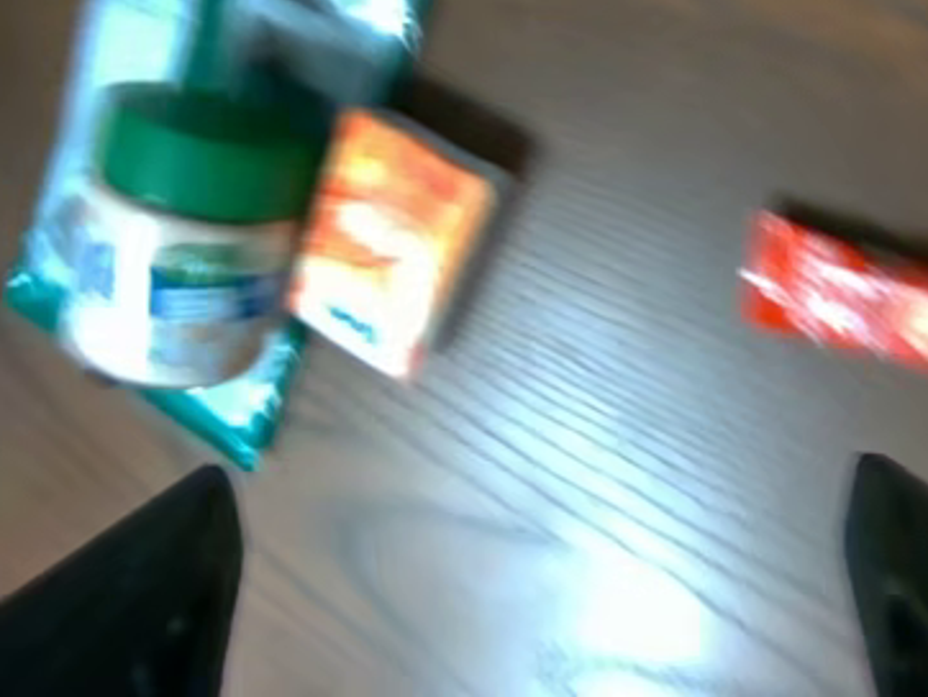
Query: How far must the fingertips go to be at the small orange tissue pack? A rough figure will do. Spell it out.
Result: One hundred seventy-two millimetres
Query: Tell me how much farther the gripper must advance to line up with the red packet at (834, 295). A rough figure will do. Spell it out.
Result: One hundred twenty-nine millimetres
Query: In the left-right direction, how far is the red packet at (834, 295) from the fingers? A rough figure will do. Spell it out.
Result: Right eighty-three millimetres
